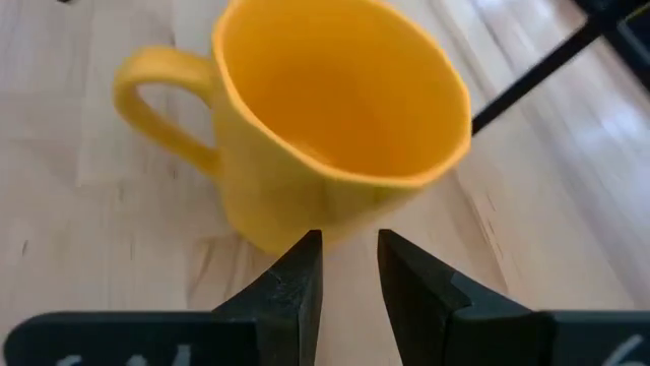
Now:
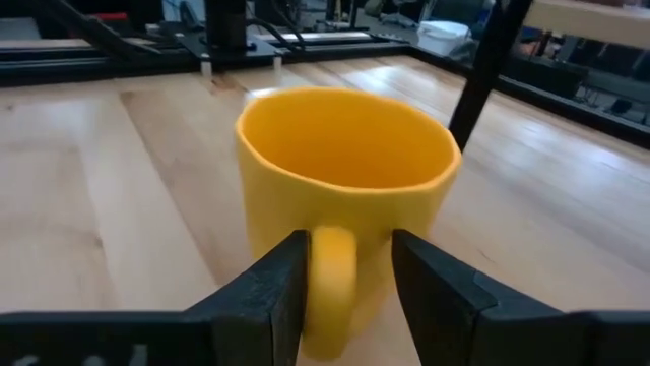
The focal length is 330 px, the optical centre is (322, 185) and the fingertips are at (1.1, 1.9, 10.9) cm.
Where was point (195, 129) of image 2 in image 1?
out of view
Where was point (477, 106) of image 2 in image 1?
[570, 52]
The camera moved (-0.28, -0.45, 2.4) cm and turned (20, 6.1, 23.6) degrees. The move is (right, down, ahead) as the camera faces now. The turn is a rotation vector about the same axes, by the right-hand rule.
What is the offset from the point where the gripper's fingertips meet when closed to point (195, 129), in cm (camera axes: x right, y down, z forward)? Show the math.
In image 1: out of view, so can't triangulate
Estimated depth ≈ 31.7 cm
Right of the camera = (x − centre x) × depth ÷ focal length = (195 − 322) × 31.7 ÷ 330 = -12.2 cm
Down from the camera = (y − centre y) × depth ÷ focal length = (129 − 185) × 31.7 ÷ 330 = -5.4 cm
From the fingertips = (right, down, depth) − fingertips = (-12.2, -5.4, 31.7) − (1.1, 1.9, 10.9) = (-13.3, -7.3, 20.8) cm
Between the fingers? no
